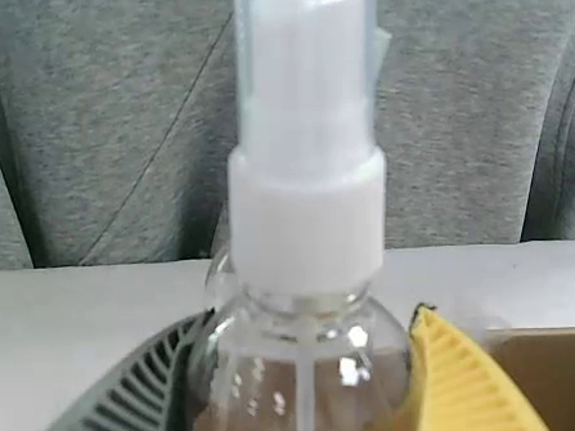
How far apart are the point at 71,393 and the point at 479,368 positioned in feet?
0.608

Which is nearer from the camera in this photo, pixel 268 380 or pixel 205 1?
pixel 268 380

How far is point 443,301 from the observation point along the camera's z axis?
0.964ft

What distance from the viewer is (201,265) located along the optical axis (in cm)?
33.5

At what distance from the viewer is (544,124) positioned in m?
0.357

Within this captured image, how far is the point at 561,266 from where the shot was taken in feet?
1.068

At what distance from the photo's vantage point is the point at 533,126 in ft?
1.104

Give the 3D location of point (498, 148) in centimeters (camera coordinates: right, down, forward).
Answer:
(12.2, -3.9, 33.8)

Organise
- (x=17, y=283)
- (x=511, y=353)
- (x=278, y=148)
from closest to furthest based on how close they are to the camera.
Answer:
1. (x=278, y=148)
2. (x=511, y=353)
3. (x=17, y=283)

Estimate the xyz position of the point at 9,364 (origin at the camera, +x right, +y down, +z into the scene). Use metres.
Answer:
(-0.120, 0.064, 0.252)

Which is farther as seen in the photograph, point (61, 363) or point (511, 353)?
point (61, 363)

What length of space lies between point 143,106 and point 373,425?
0.769ft

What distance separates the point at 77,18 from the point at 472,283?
23.9 cm

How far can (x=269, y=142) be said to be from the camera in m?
0.080

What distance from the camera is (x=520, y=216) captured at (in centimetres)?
36.4

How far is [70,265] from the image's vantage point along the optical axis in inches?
13.12

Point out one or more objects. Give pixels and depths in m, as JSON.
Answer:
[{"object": "bottle", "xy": [305, 282], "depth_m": 0.090}]
